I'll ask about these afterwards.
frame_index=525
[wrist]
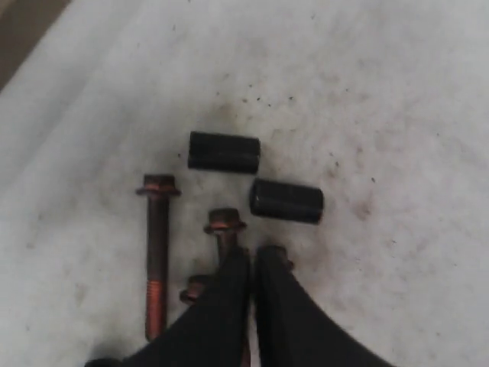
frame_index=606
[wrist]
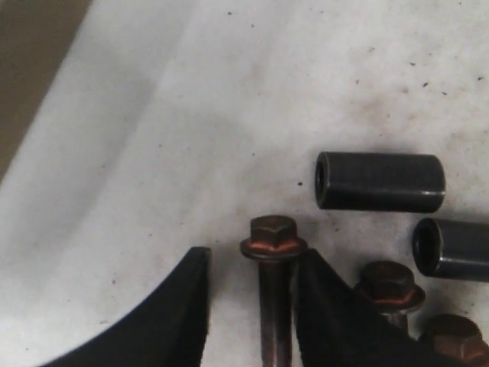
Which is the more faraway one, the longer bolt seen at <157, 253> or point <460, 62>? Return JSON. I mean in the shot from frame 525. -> {"value": "point <460, 62>"}
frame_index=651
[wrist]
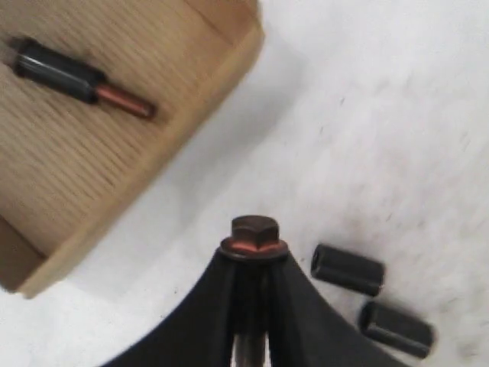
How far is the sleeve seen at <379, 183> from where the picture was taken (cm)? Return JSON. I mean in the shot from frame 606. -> {"value_cm": 11}
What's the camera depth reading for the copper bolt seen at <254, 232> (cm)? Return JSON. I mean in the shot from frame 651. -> {"value_cm": 10}
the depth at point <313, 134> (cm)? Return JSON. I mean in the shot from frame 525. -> {"value_cm": 20}
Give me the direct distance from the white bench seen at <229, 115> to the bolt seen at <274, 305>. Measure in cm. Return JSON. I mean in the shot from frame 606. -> {"value_cm": 6}
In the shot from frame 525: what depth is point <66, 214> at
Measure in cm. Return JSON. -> {"value_cm": 18}
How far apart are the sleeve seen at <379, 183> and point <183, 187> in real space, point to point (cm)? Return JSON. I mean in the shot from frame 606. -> {"value_cm": 6}
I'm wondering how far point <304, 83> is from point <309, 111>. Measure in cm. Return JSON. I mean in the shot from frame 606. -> {"value_cm": 1}
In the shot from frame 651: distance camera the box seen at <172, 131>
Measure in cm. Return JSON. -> {"value_cm": 18}
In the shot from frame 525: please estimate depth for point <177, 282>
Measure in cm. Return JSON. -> {"value_cm": 18}
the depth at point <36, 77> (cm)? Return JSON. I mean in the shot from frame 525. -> {"value_cm": 18}
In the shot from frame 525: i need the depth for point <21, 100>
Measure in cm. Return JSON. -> {"value_cm": 18}
